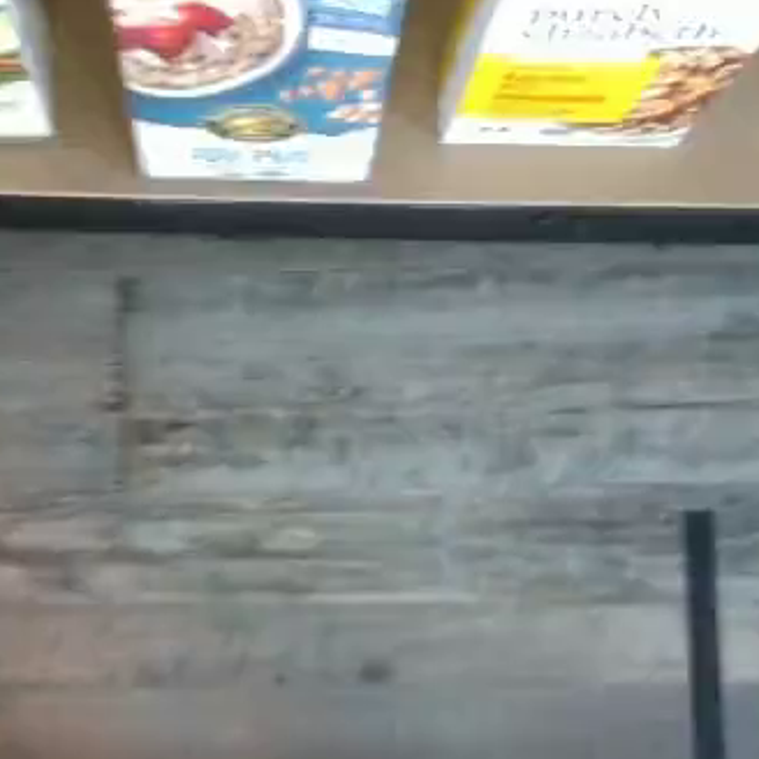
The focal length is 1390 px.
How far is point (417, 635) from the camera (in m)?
0.84
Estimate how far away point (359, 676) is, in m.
0.84
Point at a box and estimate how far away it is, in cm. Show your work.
Position in the image: (258, 82)
Edges: (123, 80), (387, 80)
Size in pixels = 387 - 123 = 264 px
Actual size ~ 12.4 cm
Depth = focal length * actual size / size in pixels = 1390 * 12.4 / 264 = 65.3 cm
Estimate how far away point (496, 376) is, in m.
0.85
